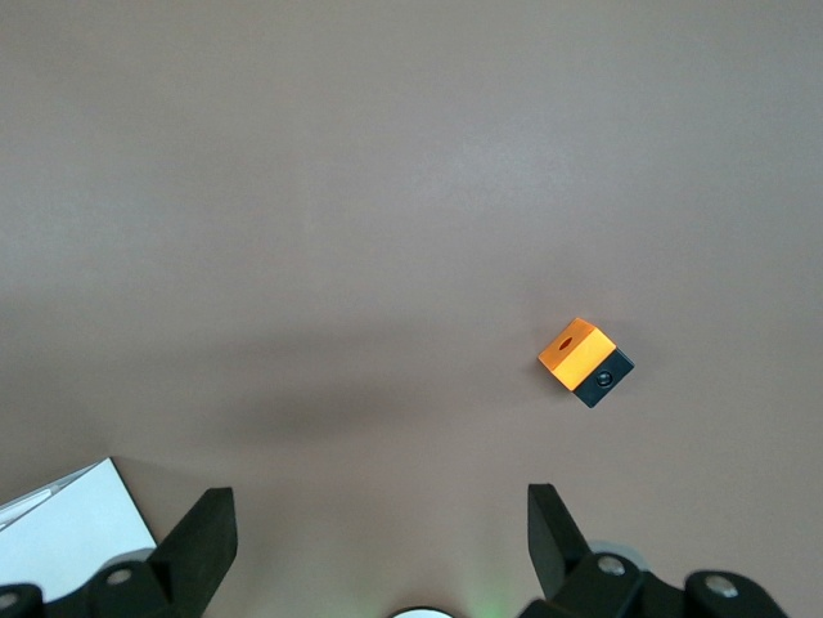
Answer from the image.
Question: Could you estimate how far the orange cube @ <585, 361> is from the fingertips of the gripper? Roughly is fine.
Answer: about 44cm

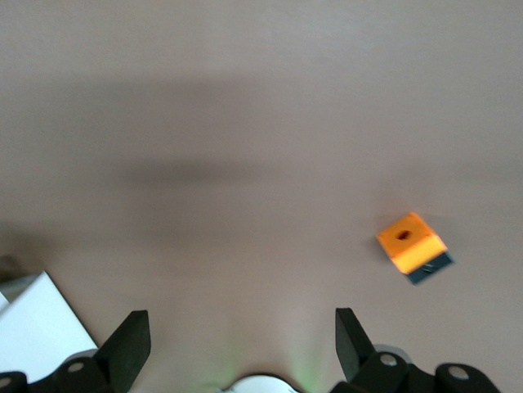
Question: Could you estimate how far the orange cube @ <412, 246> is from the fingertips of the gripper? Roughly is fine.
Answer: about 38cm

